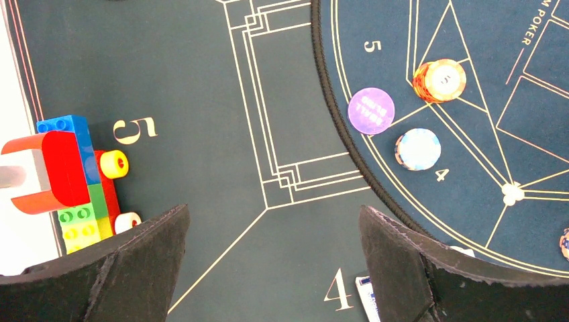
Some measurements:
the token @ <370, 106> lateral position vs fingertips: right: 9.1 cm
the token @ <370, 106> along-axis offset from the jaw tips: 15.6 cm
